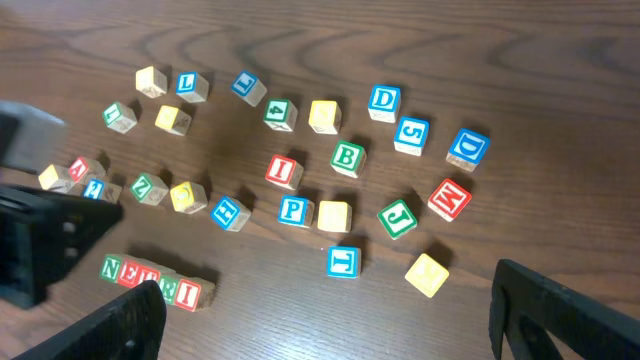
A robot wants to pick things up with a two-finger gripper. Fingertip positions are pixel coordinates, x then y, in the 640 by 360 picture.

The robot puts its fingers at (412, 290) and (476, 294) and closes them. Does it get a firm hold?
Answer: No

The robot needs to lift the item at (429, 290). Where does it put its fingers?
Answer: [[404, 257], [448, 291]]

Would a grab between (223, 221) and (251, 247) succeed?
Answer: No

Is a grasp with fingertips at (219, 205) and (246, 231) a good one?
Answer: Yes

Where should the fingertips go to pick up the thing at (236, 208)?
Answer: [[223, 238], [253, 196]]

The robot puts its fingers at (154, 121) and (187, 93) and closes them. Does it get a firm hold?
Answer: No

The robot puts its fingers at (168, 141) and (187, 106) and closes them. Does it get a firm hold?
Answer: Yes

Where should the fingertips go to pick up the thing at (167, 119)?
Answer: [[172, 140], [183, 107]]

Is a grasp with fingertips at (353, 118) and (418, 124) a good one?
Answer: No

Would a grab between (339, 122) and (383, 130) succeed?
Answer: No

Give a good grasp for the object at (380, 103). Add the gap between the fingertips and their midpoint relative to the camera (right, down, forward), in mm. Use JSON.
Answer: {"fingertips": [[364, 104], [410, 112]], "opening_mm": 54, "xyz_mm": [82, -82, 381]}

